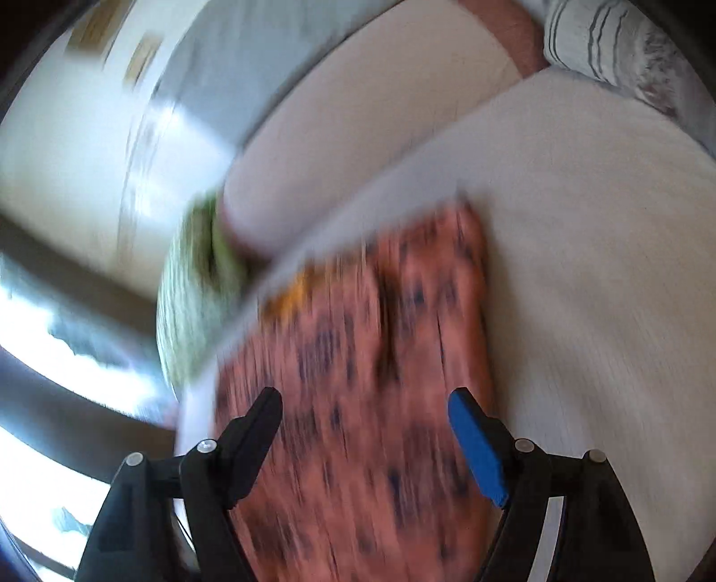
Operator: Let me know the depth of the cloth @ 358,367. Answer in cm.
Robot: 23.7
Operator: How far away from the viewer does pixel 583,365 sit? Answer in cm.
Robot: 12.9
Operator: Estimate the distance that separates the cloth @ 358,367 and pixel 583,352. Answer in cm.
Robot: 17.9
